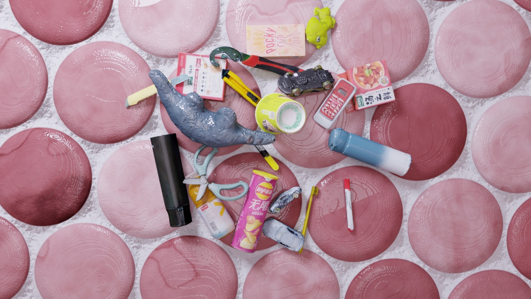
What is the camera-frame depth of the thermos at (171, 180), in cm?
100.1
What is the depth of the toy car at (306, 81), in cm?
99.9
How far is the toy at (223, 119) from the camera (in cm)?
97.8
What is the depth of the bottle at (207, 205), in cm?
101.5
